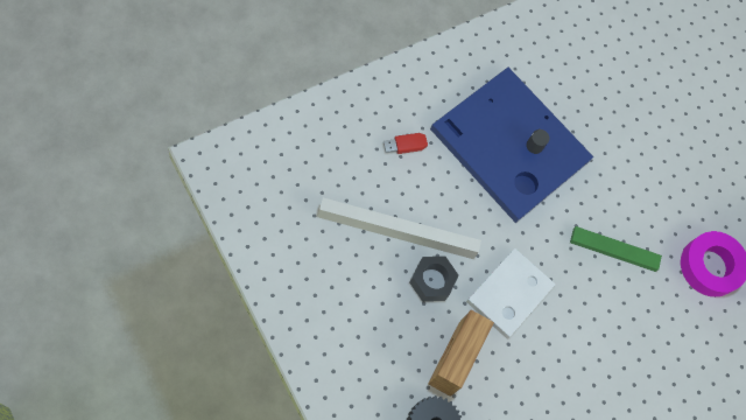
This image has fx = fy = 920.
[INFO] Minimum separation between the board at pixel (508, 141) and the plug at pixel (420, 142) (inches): 0.4 in
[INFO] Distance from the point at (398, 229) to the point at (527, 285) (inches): 5.3 in
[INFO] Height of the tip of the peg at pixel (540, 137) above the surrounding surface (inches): 0.8 in
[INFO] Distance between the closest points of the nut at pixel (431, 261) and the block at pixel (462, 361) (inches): 0.9 in
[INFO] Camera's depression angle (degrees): 69 deg
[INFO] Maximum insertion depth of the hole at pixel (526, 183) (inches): 0.4 in
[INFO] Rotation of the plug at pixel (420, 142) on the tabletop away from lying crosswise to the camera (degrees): 12 deg
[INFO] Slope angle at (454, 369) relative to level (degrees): 0 deg
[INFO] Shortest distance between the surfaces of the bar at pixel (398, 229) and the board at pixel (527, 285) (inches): 0.9 in
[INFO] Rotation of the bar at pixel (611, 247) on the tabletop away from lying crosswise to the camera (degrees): 17 deg
